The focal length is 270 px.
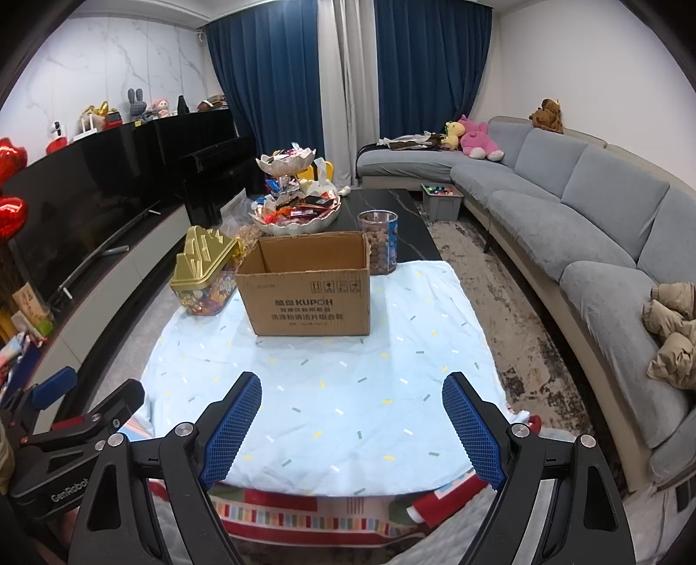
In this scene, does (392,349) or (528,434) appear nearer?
(528,434)

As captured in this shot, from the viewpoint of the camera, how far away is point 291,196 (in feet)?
2.92

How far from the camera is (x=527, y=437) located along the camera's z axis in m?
0.07

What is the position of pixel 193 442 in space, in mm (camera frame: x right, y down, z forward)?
(-55, 49, 71)

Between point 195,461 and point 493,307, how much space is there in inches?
50.19

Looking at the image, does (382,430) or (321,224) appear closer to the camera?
(382,430)

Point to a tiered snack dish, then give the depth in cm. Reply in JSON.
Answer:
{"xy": [296, 213], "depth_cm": 73.8}

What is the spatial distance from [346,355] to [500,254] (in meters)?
1.38

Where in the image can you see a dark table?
(392, 209)

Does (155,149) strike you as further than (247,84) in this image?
No

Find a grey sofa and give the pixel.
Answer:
(579, 204)

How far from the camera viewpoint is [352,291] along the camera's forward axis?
0.44 m

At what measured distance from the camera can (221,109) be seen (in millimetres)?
2023

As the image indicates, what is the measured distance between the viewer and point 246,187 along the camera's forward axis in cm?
226.2

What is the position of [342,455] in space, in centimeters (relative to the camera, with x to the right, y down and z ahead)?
(-1.3, 22.2, 33.5)

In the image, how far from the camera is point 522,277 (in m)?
1.28

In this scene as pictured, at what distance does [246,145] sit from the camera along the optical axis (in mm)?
2243

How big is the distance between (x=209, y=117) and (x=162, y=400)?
8.704 ft

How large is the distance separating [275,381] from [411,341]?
0.855 feet

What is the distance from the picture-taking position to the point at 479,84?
195.3 cm

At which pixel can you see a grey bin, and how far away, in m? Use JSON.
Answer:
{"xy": [442, 202], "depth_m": 1.762}
